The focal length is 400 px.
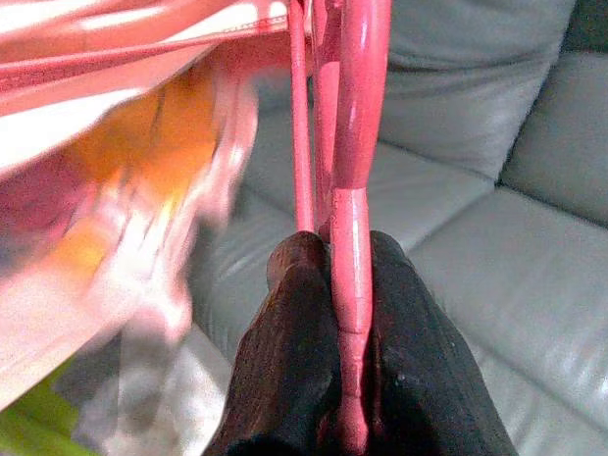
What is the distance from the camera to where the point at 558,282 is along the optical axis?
0.504 metres

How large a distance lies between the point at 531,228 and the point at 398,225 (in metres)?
0.197

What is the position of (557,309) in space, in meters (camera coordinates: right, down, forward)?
(0.307, 0.099, 0.474)

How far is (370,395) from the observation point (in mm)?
63

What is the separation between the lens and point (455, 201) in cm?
65.7

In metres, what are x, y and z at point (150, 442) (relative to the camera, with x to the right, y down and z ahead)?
(-0.315, 0.440, 0.811)

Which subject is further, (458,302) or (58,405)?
(58,405)

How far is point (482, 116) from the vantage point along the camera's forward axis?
674mm

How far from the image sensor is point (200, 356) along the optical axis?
948mm

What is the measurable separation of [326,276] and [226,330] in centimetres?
45.8

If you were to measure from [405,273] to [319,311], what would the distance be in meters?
0.018

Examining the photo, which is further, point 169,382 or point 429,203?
point 169,382

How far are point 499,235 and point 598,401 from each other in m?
0.247

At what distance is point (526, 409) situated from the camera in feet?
1.301

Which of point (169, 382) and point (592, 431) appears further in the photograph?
point (169, 382)

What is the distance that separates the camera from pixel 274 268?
8.1 cm

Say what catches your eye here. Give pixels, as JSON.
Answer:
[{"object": "red hanger", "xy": [353, 137]}]

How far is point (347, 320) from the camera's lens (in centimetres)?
6.5
